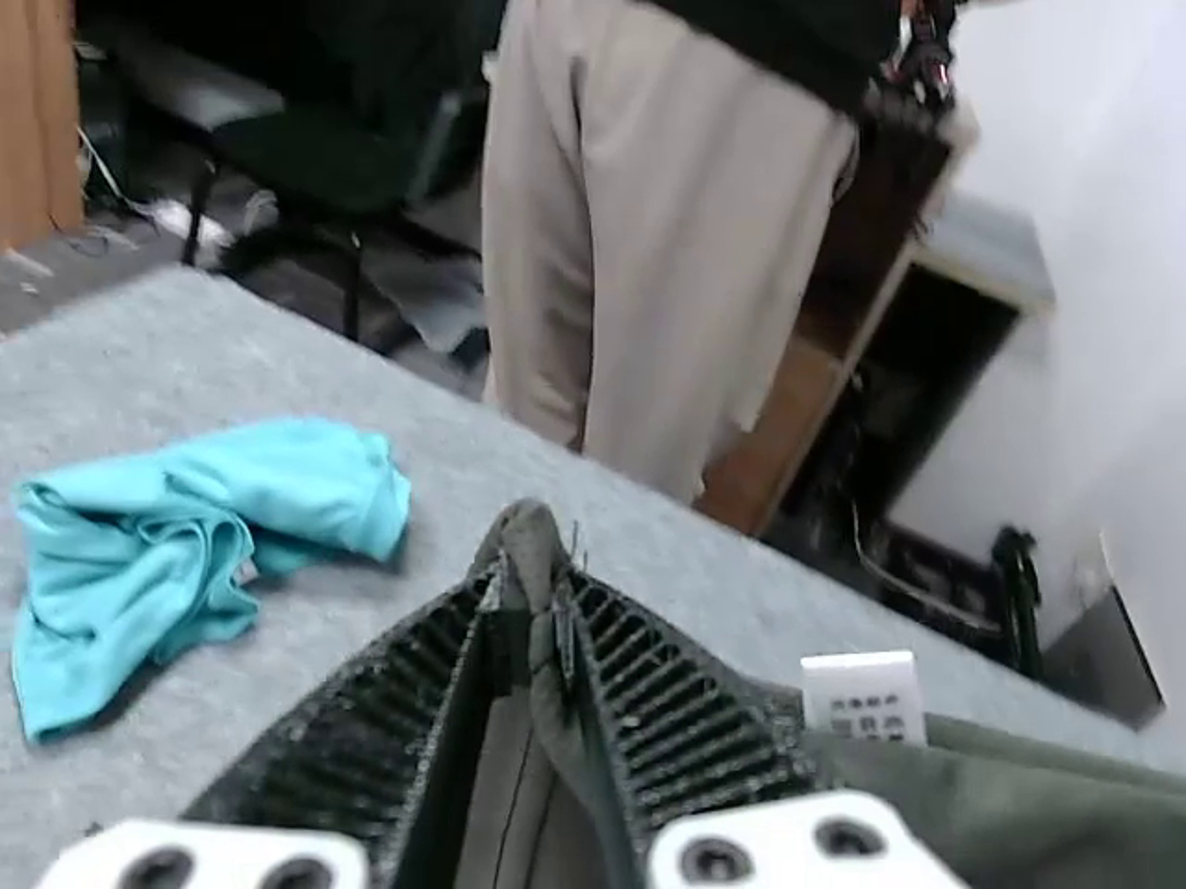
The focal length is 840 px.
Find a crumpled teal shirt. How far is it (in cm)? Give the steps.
Position in the image: (188, 528)
Edge pixels: (135, 453), (233, 636)
Span in the image = sqrt((233 - 135)**2 + (636 - 453)**2) = 208 px
True span ~ 11.7 cm
Distance from the camera = focal length * true span / span in the image = 840 * 11.7 / 208 = 47.2 cm
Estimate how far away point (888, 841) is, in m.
0.073
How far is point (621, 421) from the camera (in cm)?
82.1
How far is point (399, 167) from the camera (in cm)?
176.1
